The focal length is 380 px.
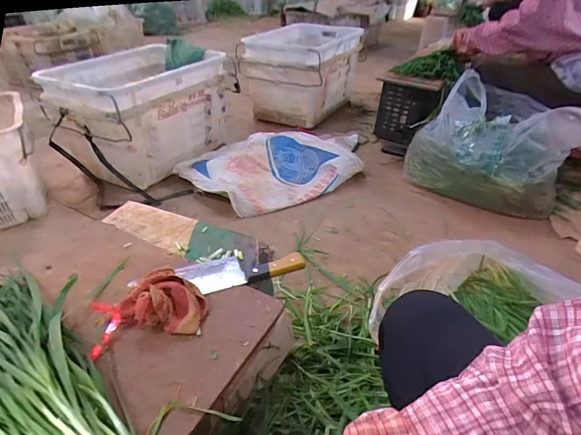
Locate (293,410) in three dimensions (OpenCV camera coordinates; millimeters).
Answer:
(5, 339, 660)

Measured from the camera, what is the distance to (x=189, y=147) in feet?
5.296

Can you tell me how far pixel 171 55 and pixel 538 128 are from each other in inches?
57.61

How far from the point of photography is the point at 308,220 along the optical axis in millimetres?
1305

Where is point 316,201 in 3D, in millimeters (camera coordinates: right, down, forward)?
(99, -61, 1420)

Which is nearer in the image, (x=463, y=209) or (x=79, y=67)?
(x=463, y=209)

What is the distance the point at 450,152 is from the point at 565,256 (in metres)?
0.483

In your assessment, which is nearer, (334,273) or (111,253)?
(111,253)

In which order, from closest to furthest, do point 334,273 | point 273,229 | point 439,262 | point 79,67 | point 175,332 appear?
point 175,332, point 439,262, point 334,273, point 273,229, point 79,67

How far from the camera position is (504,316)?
0.826 meters

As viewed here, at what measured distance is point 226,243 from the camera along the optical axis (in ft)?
2.194

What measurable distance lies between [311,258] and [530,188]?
0.774 metres

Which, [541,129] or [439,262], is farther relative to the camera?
[541,129]

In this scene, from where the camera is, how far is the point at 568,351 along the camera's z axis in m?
0.276

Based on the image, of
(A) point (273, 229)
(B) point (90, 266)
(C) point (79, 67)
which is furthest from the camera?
(C) point (79, 67)

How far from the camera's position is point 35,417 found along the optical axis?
0.357 m

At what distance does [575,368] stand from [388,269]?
2.922ft

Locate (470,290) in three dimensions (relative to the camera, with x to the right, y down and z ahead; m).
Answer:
(0.410, 0.166, 0.857)

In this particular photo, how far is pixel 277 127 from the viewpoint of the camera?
1.996m

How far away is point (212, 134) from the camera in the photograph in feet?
5.565

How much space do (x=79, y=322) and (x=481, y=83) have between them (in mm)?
1599

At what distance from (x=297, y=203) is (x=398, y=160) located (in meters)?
0.552

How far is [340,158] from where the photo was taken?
1468mm
